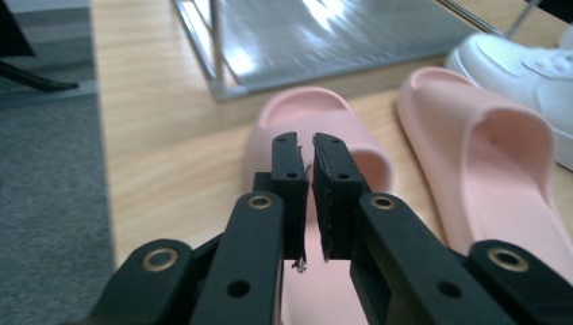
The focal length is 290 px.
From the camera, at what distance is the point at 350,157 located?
9.4cm

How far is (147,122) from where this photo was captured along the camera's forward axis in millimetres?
286

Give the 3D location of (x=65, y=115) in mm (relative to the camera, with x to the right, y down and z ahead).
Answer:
(-864, -181, 1142)

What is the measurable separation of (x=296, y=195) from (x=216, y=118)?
23.3 cm

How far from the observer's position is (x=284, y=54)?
38.0cm

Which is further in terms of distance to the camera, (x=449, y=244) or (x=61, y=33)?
(x=61, y=33)

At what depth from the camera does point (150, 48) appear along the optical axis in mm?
359

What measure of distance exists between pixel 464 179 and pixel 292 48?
265 mm

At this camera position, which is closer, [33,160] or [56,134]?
[33,160]

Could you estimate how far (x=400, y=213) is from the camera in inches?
2.78

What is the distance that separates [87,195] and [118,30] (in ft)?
2.50

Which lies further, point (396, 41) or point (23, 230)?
point (23, 230)

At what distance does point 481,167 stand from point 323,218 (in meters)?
0.25

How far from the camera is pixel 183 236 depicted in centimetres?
22.1

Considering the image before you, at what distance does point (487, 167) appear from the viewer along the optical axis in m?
0.27

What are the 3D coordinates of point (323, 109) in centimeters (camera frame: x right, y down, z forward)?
(3.7, -5.0, 27.7)

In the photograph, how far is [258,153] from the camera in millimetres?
231

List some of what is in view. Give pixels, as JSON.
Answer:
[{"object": "pink slipper", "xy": [304, 114]}]
